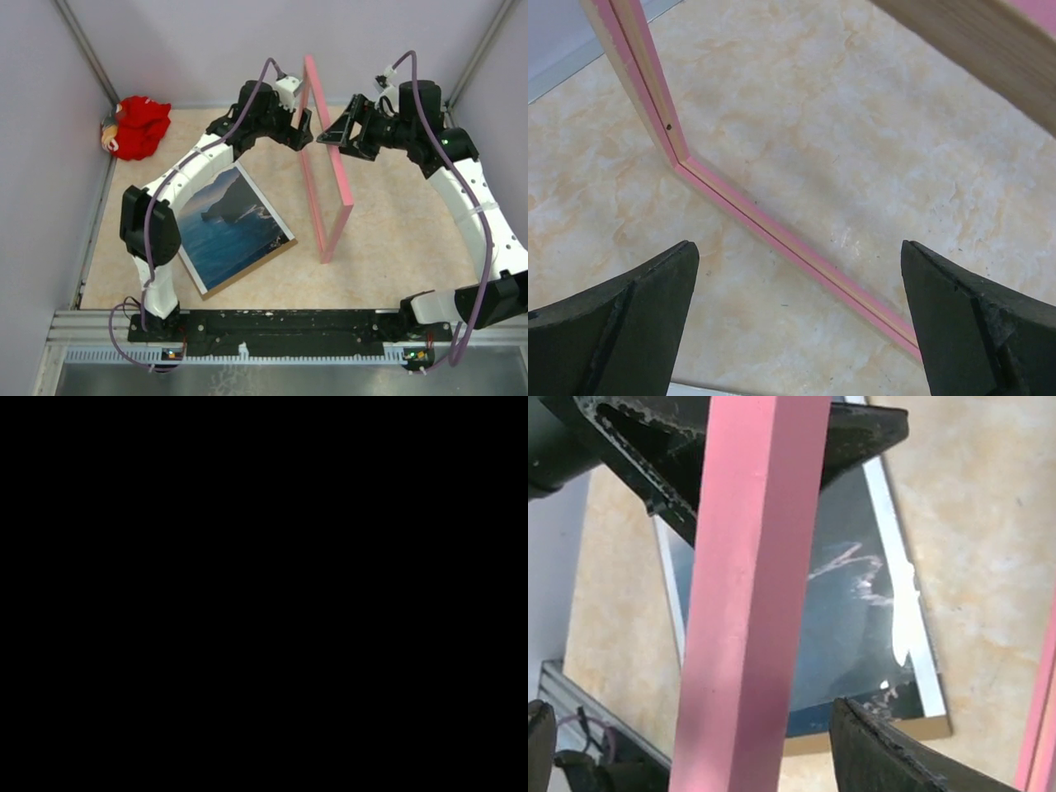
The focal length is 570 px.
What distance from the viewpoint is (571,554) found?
86.0cm

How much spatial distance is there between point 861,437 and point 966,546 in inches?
10.32

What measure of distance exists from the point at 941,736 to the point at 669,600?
35.2 cm

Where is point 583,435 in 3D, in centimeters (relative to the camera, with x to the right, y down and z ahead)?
(-7.0, -5.4, 18.6)

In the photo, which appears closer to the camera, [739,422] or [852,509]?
[739,422]

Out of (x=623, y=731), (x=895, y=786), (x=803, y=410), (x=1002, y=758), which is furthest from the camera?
(x=623, y=731)

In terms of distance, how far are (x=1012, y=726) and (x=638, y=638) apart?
1.492 ft

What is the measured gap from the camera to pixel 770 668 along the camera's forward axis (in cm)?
13.5

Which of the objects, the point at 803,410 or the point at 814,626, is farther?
the point at 814,626

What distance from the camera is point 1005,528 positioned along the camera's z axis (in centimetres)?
42.9

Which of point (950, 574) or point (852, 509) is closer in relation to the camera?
point (950, 574)

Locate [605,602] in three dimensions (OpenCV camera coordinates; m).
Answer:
(-0.258, 0.012, 0.756)

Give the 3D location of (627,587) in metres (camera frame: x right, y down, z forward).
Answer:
(-0.218, -0.009, 0.725)

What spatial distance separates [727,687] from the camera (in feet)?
0.433

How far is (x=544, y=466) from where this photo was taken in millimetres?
201

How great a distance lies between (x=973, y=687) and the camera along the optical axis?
1.439ft

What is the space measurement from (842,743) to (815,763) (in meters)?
0.408

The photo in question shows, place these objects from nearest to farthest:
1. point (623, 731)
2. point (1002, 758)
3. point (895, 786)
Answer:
point (895, 786)
point (1002, 758)
point (623, 731)

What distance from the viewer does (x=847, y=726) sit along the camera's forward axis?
13.4 centimetres

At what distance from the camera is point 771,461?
5.15 inches

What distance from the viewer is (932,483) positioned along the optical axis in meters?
0.465

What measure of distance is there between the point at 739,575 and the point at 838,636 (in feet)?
1.262

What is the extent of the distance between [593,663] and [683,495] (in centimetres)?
66.0
